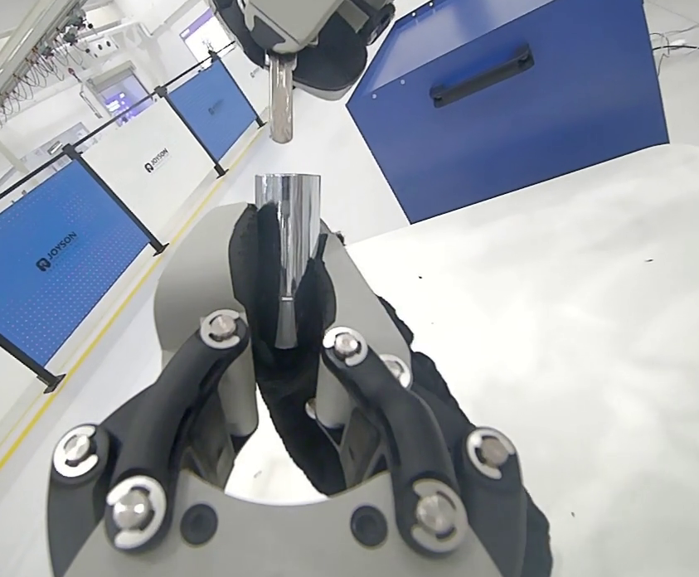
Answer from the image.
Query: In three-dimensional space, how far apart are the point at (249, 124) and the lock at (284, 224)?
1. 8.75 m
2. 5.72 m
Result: 2
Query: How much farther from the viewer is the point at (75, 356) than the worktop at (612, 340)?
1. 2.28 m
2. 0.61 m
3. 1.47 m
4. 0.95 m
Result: 1
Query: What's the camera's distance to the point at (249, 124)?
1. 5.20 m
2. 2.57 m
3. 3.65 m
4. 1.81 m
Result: 1
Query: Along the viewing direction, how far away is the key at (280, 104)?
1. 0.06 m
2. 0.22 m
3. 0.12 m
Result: 3
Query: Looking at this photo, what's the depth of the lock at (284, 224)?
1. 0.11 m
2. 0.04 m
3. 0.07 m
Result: 1
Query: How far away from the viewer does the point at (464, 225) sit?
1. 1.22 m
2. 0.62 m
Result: 2
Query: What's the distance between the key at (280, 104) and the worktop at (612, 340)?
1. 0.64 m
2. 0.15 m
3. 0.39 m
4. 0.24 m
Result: 3
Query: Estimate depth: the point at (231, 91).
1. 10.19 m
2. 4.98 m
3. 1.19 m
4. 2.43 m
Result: 2
